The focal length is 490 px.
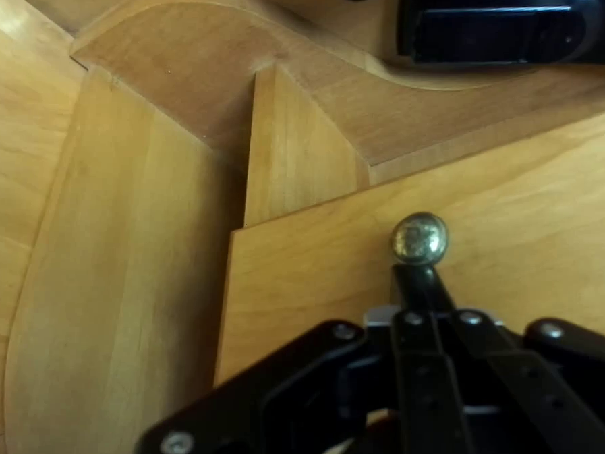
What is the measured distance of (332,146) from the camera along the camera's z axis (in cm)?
37.7

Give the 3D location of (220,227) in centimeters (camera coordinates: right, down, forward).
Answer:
(-6.5, 0.0, 39.8)

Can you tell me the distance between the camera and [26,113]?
29.6cm

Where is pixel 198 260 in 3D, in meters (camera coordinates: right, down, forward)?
(-0.076, 0.025, 0.369)

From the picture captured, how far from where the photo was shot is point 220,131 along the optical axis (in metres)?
0.397

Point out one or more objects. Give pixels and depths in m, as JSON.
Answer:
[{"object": "round brass knob", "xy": [419, 239], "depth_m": 0.178}, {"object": "drawer", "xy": [325, 272], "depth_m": 0.205}]

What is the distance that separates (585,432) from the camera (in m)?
0.076

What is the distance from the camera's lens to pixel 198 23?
30.9cm

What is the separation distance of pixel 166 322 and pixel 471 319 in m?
0.249

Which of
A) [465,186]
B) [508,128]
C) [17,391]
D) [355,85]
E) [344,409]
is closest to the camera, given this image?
[344,409]

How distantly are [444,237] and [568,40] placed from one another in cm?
20.3

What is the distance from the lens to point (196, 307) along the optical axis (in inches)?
13.95

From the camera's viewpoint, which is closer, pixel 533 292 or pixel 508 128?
pixel 533 292

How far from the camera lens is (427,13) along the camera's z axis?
287 millimetres

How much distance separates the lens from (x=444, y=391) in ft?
0.296

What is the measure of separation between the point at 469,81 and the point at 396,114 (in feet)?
0.189

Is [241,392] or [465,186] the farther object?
[465,186]

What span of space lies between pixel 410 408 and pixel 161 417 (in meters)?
0.262
